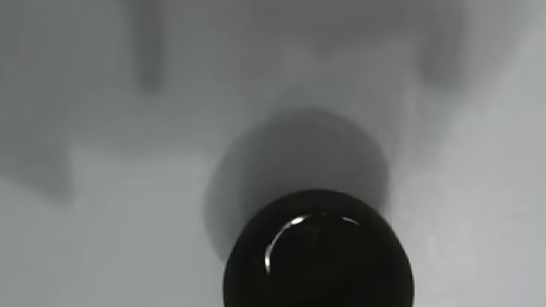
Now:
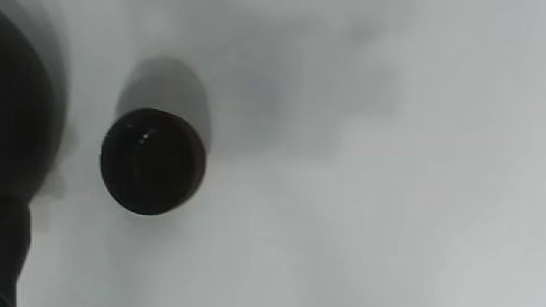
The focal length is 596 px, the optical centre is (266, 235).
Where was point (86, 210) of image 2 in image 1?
out of view
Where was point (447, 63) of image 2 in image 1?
out of view
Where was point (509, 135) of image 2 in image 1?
out of view
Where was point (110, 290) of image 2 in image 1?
out of view
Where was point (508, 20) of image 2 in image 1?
out of view
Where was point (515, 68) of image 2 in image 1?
out of view
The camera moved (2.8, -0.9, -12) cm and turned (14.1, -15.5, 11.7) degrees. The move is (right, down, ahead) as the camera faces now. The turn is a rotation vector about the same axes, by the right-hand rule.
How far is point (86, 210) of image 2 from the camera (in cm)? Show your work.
Same point in image 1: out of view, so can't triangulate
Estimated depth: about 32.5 cm
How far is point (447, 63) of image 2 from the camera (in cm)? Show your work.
Same point in image 1: out of view, so can't triangulate
Estimated depth: about 27.2 cm
